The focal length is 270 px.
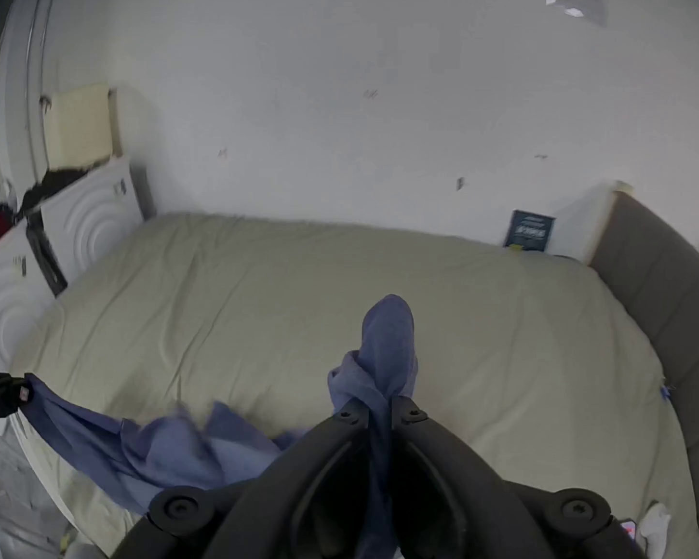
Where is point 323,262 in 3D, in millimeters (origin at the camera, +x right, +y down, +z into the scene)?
(-75, -48, 788)

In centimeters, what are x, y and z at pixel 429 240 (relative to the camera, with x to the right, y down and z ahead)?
(27.2, -13.4, 89.8)

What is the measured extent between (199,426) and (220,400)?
2.52 inches

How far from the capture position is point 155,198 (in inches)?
51.43

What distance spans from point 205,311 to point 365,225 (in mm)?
682

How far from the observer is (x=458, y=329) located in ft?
1.83

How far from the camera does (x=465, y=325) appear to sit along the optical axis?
56.5 cm

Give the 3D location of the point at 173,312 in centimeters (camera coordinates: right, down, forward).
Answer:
(-46.0, 8.3, 61.9)

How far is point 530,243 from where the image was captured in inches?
35.97

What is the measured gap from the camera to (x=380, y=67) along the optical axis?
72.4 cm

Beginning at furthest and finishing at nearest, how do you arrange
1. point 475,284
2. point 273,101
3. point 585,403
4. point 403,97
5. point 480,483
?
point 273,101, point 403,97, point 475,284, point 585,403, point 480,483

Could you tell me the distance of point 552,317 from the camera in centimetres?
55.2

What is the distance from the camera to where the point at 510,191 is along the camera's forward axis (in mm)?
834

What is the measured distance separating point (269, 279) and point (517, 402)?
657 mm

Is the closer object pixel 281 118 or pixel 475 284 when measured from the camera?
pixel 475 284

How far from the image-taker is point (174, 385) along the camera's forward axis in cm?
45.4

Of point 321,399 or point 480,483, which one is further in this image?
point 321,399

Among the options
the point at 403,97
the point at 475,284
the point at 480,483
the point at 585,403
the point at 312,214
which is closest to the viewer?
the point at 480,483

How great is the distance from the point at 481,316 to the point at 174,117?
1.50 meters

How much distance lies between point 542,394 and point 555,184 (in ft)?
2.54

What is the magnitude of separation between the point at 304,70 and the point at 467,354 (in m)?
1.02

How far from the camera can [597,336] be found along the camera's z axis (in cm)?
47.4

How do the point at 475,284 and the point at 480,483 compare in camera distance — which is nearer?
the point at 480,483
